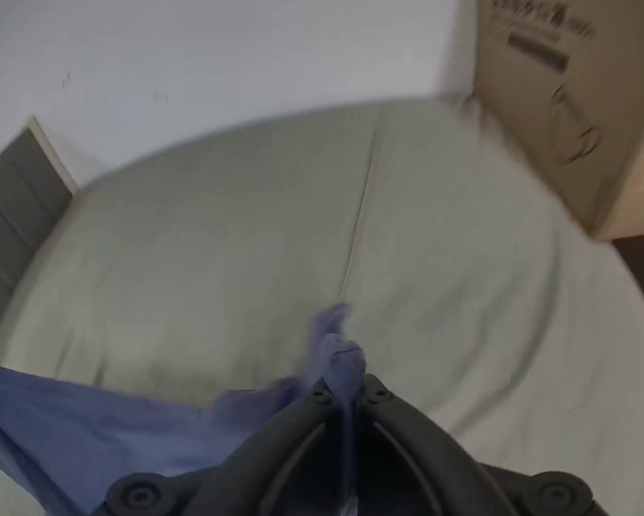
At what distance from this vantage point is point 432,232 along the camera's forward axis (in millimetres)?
393

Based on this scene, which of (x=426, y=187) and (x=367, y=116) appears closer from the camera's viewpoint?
(x=426, y=187)

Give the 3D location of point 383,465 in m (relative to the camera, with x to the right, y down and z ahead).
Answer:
(0.017, 0.060, 0.070)

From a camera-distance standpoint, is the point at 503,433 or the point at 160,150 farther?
the point at 160,150

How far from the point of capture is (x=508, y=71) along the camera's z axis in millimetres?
481

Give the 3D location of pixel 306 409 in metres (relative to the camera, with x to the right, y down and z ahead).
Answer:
(-0.005, 0.048, 0.084)

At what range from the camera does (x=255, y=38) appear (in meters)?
0.616

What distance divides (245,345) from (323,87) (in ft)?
2.303

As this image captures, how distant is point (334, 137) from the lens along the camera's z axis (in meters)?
0.622

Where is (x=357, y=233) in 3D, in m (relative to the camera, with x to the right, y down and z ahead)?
(0.052, -0.036, 0.421)

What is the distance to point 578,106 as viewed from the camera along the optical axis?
0.298 meters

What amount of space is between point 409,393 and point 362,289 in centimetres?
14.0

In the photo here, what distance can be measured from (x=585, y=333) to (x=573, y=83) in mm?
386

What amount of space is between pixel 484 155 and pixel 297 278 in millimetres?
427

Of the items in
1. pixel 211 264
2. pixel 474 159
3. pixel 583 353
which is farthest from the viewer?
pixel 474 159

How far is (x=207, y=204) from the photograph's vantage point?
0.555 m

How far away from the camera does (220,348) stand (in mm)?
347

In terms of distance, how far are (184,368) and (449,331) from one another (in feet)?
1.080

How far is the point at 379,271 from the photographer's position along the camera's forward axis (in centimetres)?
37.1

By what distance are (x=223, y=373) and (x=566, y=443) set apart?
0.394 meters

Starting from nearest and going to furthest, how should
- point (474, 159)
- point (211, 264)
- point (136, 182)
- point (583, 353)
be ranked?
1. point (583, 353)
2. point (211, 264)
3. point (474, 159)
4. point (136, 182)

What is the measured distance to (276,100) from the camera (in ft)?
2.489

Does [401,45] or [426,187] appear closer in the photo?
[426,187]
